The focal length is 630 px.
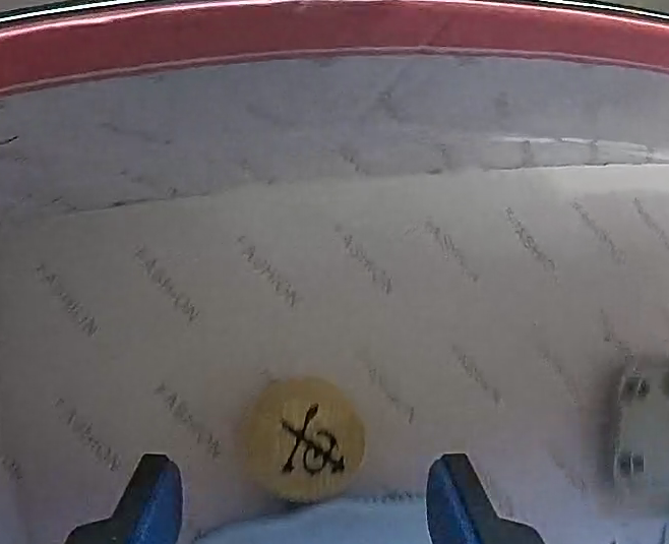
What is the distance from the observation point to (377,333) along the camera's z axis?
0.17 meters

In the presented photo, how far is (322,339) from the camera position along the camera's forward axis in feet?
0.55

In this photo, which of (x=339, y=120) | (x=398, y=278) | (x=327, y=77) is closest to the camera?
(x=327, y=77)

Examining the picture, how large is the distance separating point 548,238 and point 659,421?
71 mm

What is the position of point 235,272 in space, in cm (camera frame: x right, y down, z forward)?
(-2.6, 0.0, 16.4)

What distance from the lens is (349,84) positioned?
0.11m

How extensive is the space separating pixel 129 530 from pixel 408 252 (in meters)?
0.11

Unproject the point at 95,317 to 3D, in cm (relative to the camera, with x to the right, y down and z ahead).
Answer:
(-6.2, 1.1, 15.3)

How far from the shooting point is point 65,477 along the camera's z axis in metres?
0.14

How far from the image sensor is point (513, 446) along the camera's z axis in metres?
0.17

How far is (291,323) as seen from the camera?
0.17 meters

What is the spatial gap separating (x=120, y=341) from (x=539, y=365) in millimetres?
121

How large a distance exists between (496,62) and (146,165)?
3.16 inches

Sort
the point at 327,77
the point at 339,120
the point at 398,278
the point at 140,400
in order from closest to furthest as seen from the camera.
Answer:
the point at 327,77 < the point at 339,120 < the point at 140,400 < the point at 398,278

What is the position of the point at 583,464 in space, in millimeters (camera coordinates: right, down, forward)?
(79, 59, 179)

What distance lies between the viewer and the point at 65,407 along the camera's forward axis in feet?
0.48

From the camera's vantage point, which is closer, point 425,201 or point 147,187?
point 147,187

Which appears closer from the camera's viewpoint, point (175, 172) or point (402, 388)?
point (175, 172)

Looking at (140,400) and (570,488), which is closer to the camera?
(140,400)

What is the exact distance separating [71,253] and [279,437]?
0.237 ft

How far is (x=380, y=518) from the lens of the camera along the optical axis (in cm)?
15.1

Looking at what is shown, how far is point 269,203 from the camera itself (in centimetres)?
16.9

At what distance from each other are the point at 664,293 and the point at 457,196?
0.09 m
